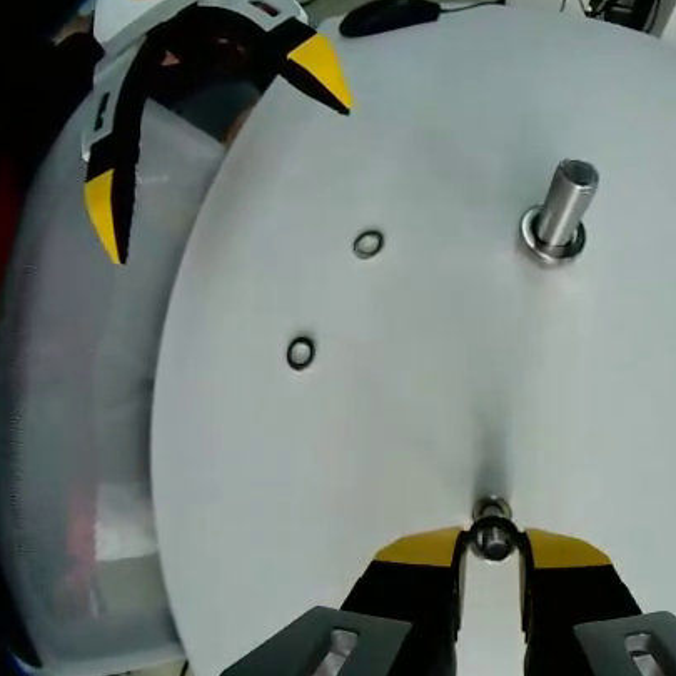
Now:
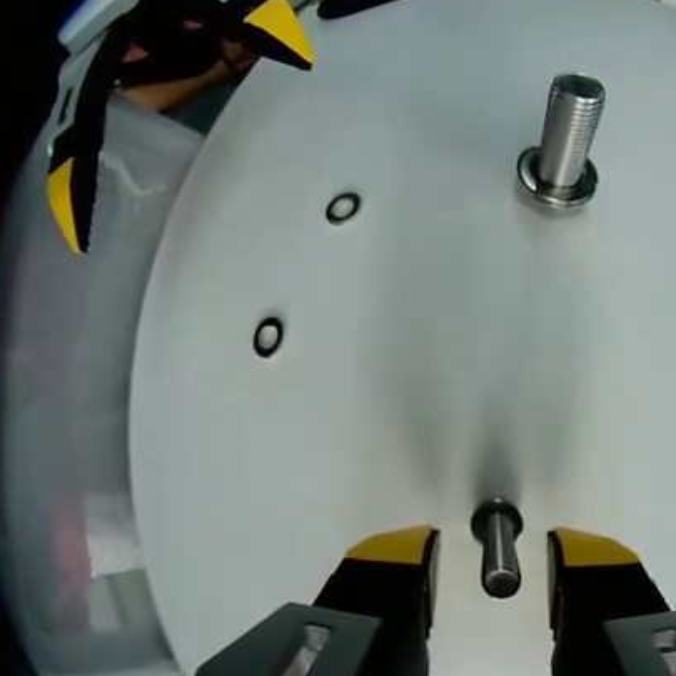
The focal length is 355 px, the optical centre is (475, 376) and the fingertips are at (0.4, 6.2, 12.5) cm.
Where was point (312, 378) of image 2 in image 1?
[339, 393]
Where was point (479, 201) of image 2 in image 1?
[486, 250]
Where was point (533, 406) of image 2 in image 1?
[524, 430]
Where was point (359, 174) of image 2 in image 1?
[383, 213]
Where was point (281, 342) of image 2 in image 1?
[312, 360]
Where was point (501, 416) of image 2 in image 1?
[499, 436]
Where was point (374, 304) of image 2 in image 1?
[395, 335]
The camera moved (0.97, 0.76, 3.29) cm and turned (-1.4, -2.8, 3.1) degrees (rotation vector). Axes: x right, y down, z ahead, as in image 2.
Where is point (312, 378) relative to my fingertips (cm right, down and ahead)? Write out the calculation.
Same point in image 1: (339, 393)
Lens distortion: small
With the camera's turn undone = (339, 393) rotated by (1.4, 2.8, -3.1) degrees = (360, 391)
Disparity in x = 360 − 312 = 48 px
Pixels from centre = 360 − 475 = -115 px
Depth = (focal length × move right − pixels from centre × move ahead) ÷ disparity = (355 × 0.97 − (-115) × 3.29) ÷ 48 = (344.35 − (-378.35)) ÷ 48 = 722.7 ÷ 48 = 15.1 cm
Right of the camera ≈ -7.4 cm
Down from the camera ≈ 0.1 cm
Offset = (right, down, depth) − fingertips = (-7.4, 0.1, 15.1) − (0.4, 6.2, 12.5) = (-7.8, -6.1, 2.6) cm
Between the fingers? no
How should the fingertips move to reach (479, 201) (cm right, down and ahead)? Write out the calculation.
Same point in image 1: (486, 250)
Lens distortion: too large to triangulate
Depth by eye ≈ 15.1 cm
Right of the camera ≈ 0.2 cm
Down from the camera ≈ -8.1 cm
Offset = (right, down, depth) − fingertips = (0.2, -8.1, 15.1) − (0.4, 6.2, 12.5) = (-0.2, -14.3, 2.6) cm
Between the fingers? no
